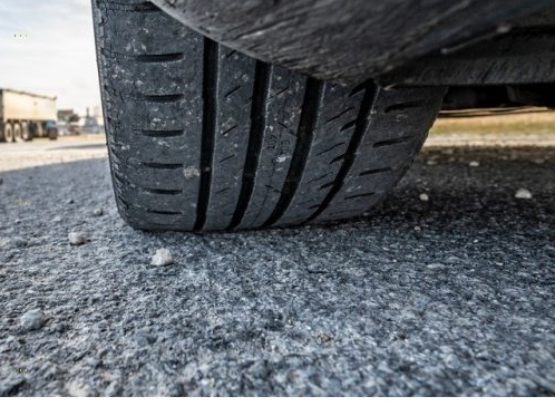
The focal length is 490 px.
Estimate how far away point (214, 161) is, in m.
0.405
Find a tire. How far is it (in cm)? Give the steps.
Pixel: (237, 126)
Edges: (100, 79), (395, 180)
Span in the image = √((395 − 100)² + (180 − 79)²) = 312 px
Physical span ≈ 25.0 cm
Depth = focal length × physical span / span in the image = 490 × 25.0 / 312 = 39.3 cm
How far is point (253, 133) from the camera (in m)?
0.391
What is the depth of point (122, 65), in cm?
37.1
